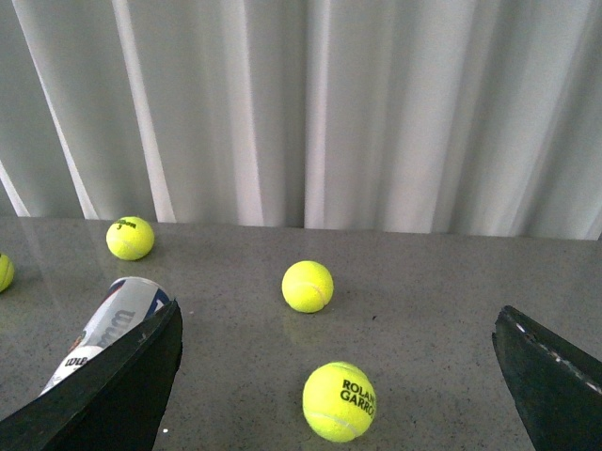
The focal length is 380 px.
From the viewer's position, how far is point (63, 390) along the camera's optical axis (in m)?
0.067

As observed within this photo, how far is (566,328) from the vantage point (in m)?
0.486

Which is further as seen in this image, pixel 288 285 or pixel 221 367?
pixel 288 285

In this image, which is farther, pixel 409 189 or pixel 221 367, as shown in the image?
pixel 409 189

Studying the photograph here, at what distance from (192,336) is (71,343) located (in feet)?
0.478

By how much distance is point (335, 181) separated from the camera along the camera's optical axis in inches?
25.93

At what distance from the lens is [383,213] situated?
719 mm

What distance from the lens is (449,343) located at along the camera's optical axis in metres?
0.461

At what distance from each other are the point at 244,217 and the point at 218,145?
0.480 ft

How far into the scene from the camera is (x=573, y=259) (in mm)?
627

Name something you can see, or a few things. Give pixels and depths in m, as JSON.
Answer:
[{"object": "can", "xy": [108, 324], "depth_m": 0.366}]

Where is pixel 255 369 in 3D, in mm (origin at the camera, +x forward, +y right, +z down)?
(421, -52, 157)

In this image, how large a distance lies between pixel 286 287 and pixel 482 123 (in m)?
0.436

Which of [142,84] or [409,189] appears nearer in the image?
[142,84]

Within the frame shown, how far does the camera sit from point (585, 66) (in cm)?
55.0

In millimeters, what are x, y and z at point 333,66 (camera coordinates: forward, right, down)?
(543, 47, -239)

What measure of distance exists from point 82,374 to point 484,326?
513 millimetres

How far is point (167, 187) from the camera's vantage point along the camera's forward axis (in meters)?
0.675
